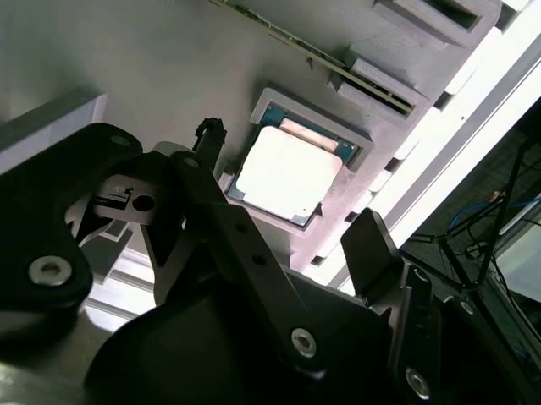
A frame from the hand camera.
How much distance separates the camera from the cpu at (289, 174)? A rough figure will do.
Answer: about 163 millimetres
is the surface at (390, 271) behind the surface at (173, 30) depth-wise
Return a boolean.
Answer: false
Say whether the surface at (193, 12) is located less than 71 millimetres from the camera that shot this. Return a boolean.
Answer: false
need distance the surface at (390, 271) to the cpu at (289, 174)
A rough figure will do.
Answer: about 66 millimetres
